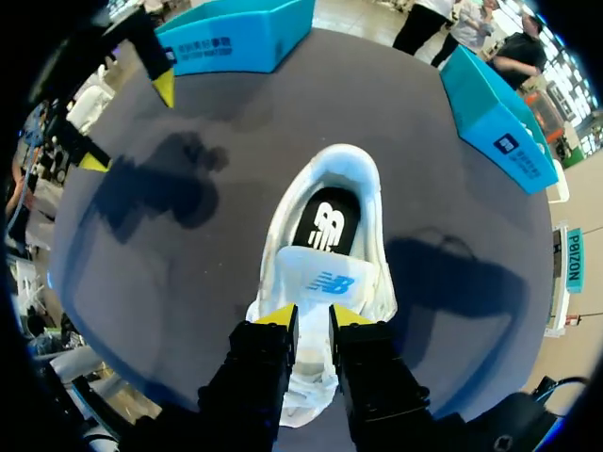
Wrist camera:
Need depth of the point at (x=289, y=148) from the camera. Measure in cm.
25.5 centimeters
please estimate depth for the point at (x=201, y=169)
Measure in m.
0.236 meters
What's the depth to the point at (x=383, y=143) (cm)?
27.3 centimeters
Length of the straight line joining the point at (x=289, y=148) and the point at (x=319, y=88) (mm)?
152 millimeters
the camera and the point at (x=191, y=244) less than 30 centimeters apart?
yes
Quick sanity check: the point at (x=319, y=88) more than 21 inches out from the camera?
no
